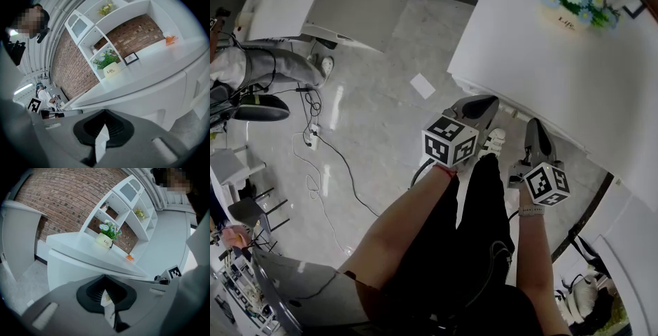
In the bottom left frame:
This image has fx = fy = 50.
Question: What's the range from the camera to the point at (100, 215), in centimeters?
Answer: 43.6 cm.

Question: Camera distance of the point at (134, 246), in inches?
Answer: 38.4 in.

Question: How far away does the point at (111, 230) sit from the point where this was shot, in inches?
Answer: 12.4 in.

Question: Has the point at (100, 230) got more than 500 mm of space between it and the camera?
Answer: Yes.

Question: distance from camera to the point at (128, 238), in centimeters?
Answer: 96.6 cm.

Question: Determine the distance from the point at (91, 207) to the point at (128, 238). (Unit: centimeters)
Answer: 87.8 cm.

